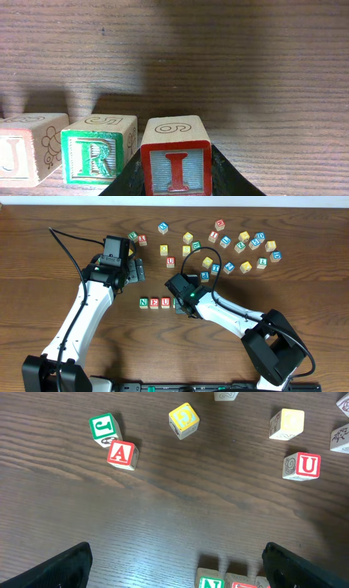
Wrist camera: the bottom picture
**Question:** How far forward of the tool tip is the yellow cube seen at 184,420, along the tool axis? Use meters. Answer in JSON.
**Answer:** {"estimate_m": 0.172}

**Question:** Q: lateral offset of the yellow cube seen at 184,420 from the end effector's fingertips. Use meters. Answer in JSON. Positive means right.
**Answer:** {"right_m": 0.011}

